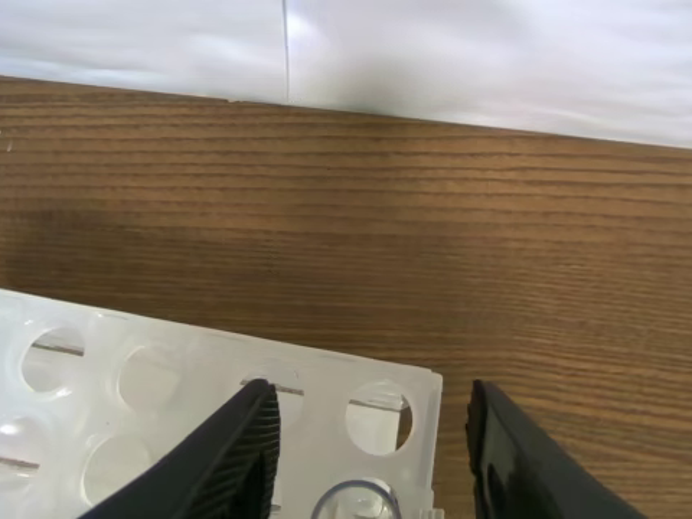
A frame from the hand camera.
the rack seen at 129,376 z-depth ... 13 cm
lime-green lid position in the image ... not in the image
